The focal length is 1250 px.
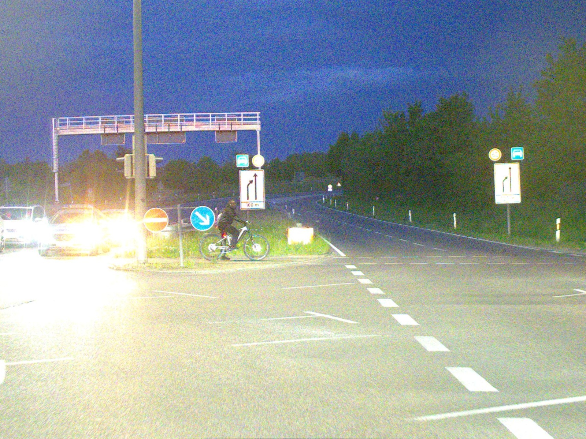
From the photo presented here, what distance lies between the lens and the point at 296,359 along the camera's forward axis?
12694 mm

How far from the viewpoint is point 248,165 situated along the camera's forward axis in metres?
63.4

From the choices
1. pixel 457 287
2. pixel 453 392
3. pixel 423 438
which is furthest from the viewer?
pixel 457 287

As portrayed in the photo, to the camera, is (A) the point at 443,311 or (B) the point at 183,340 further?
(A) the point at 443,311

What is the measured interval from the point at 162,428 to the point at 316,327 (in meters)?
7.60

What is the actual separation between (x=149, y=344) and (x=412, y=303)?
7041mm

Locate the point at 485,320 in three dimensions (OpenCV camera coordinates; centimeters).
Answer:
(263, 138, 1722)

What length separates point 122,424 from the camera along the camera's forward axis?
8894mm

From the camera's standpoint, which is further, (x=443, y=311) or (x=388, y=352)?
(x=443, y=311)

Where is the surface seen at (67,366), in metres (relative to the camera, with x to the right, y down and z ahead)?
(-2.17, 1.41, 12.10)

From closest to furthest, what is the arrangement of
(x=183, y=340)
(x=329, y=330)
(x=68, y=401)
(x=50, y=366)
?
(x=68, y=401), (x=50, y=366), (x=183, y=340), (x=329, y=330)

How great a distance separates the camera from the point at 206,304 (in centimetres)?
1996

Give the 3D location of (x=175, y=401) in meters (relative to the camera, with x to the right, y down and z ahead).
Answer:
(-0.94, 1.44, 10.02)

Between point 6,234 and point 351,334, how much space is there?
28381 millimetres

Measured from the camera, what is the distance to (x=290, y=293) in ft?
73.4

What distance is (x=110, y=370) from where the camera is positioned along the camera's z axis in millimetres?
11867

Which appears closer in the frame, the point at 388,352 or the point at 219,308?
the point at 388,352

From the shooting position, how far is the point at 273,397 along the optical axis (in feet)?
33.5

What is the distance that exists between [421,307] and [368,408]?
9684mm

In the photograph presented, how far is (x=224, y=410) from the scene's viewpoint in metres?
9.60

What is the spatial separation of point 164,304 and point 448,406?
10.8 metres

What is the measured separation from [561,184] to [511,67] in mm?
14203

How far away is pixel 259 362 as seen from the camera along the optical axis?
1268 centimetres
